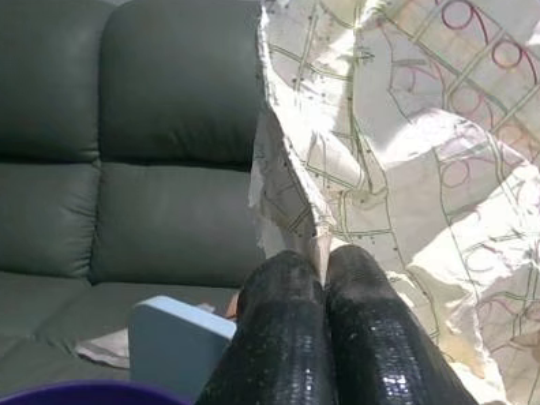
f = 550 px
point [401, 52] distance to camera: 6.2 inches
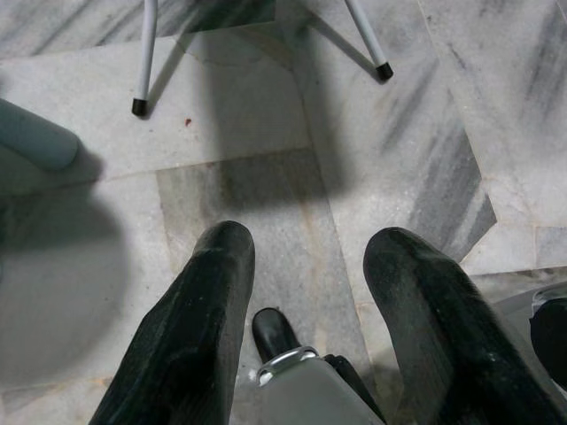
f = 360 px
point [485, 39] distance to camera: 30.7 inches
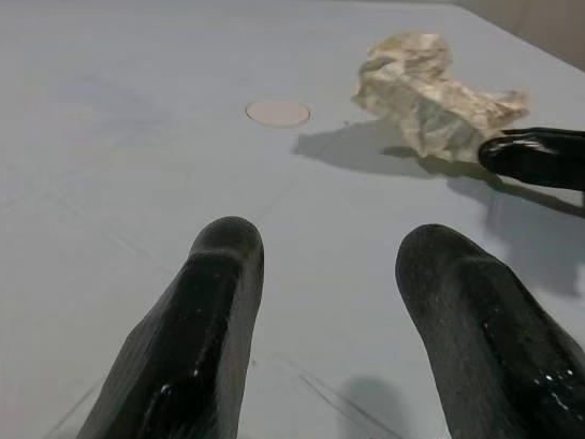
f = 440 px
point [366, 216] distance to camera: 9.3 inches
